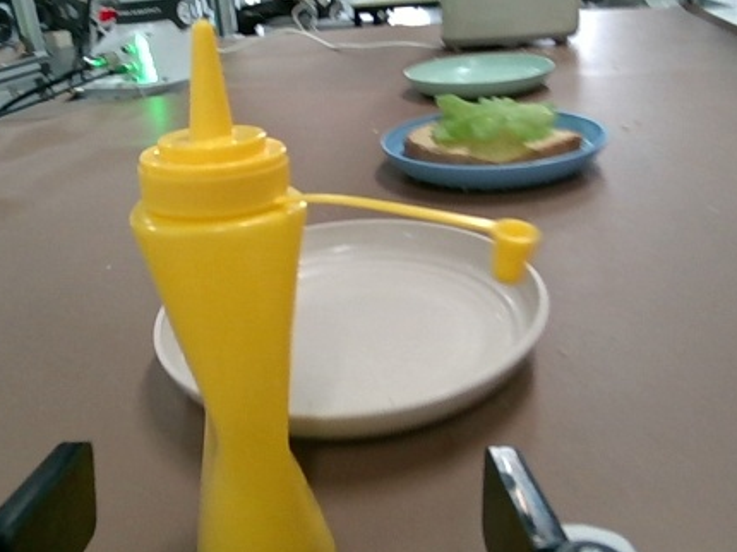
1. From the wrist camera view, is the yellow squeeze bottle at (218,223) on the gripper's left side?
Yes.
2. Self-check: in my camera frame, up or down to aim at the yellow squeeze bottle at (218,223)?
Go up.
